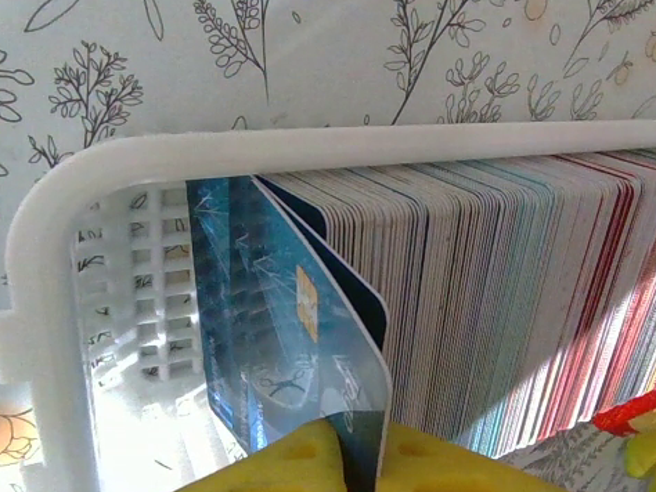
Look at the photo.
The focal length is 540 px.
(1) Using depth, how far is the spot at pixel (457, 227) from the spot at pixel (359, 292)?
Solution: 32 millimeters
(2) At what distance from the camera does the spot at pixel (22, 69) appear?
Solution: 110 millimeters
(3) need distance the spot at pixel (176, 347) to the spot at pixel (2, 184)
Solution: 61 millimeters
